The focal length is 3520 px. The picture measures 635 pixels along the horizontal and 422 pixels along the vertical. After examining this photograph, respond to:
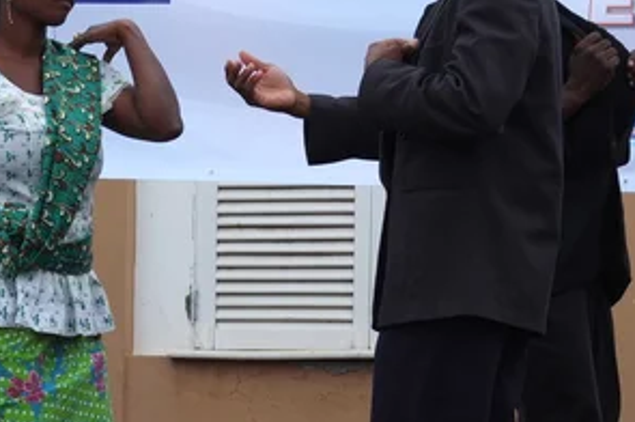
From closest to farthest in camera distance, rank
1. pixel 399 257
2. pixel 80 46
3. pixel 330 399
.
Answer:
pixel 399 257 → pixel 80 46 → pixel 330 399

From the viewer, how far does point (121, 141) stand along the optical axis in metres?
9.19

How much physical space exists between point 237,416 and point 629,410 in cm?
126

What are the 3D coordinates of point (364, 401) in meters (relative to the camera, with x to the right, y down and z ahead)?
(0.15, 0.59, 10.96)

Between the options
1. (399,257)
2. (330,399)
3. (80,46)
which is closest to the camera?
(399,257)

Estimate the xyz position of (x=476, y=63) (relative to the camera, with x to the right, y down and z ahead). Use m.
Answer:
(0.31, -0.29, 6.87)

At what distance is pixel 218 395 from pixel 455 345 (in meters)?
4.17

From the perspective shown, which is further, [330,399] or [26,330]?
[330,399]

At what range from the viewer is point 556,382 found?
787 cm

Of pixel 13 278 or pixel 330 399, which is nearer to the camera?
pixel 13 278

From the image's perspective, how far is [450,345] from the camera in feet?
22.8

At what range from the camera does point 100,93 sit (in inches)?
320

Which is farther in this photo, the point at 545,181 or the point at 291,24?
the point at 291,24

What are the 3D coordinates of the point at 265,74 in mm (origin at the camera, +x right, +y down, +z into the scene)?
(-105, -278, 7157)

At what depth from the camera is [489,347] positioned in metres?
6.98

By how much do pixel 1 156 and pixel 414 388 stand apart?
135cm

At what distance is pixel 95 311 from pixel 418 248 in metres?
1.25

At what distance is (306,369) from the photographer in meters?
11.0

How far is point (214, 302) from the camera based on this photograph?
11.2 m

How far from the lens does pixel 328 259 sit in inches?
442

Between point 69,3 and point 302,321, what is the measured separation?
10.9 feet

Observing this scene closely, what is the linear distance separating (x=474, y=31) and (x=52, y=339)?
1.48m

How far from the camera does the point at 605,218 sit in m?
8.08
